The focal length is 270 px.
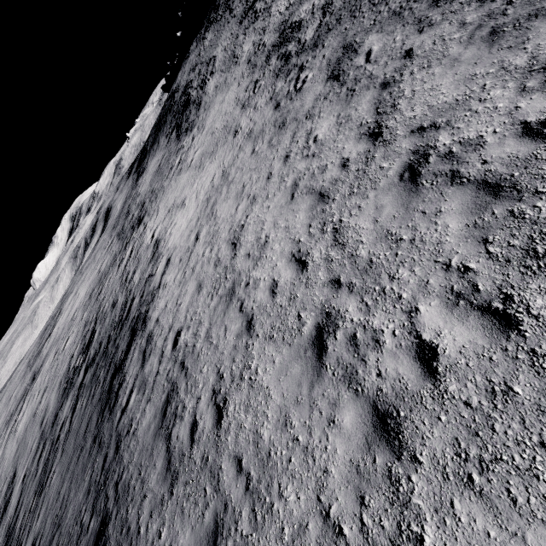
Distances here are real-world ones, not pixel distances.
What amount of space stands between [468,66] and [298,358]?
7.63 m

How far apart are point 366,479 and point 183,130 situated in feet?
135

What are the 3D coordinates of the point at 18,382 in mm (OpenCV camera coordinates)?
(-34951, 15046, 37469)

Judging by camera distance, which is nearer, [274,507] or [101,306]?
[274,507]

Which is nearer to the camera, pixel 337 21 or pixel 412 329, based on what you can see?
pixel 412 329

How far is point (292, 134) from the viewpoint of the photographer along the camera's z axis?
1166 centimetres

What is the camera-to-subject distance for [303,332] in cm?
585

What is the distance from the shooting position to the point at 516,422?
3027 mm

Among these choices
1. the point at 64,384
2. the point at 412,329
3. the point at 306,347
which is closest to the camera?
the point at 412,329

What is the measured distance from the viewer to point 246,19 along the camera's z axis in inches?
1313

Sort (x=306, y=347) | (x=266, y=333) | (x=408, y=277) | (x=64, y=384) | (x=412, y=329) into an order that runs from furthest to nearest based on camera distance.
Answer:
(x=64, y=384)
(x=266, y=333)
(x=306, y=347)
(x=408, y=277)
(x=412, y=329)

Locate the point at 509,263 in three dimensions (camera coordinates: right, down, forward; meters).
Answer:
(3.30, -0.14, 3.80)

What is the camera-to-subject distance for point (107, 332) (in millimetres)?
17516

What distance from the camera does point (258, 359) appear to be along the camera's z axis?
6.43 meters

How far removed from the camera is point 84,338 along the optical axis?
2186cm

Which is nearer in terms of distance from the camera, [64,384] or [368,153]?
[368,153]

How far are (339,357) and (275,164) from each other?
29.0ft

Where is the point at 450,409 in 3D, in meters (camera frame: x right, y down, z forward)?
(2.26, 1.75, 3.49)

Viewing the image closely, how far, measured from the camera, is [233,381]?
666 cm

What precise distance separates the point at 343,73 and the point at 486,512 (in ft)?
43.4

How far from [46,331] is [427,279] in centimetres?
5616

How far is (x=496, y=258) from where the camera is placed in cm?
394

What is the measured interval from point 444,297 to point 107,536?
10.7m
